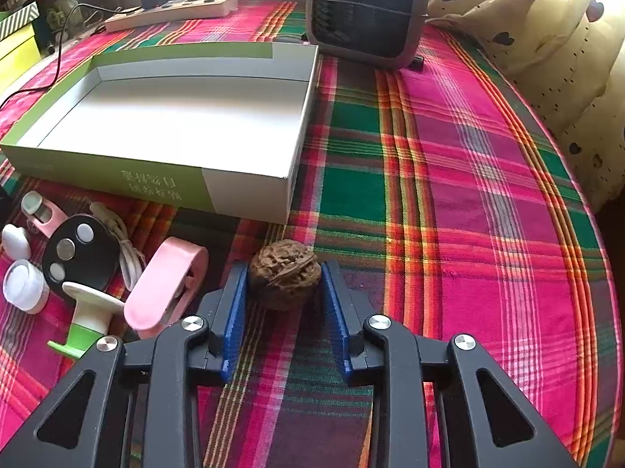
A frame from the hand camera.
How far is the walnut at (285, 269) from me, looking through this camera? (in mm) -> ~106 millimeters.
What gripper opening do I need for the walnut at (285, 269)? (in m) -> ~0.028 meters.
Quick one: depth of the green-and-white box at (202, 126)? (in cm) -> ~19.4 centimeters.
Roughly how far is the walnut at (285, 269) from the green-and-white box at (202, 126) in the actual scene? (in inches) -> ~5.1 inches.
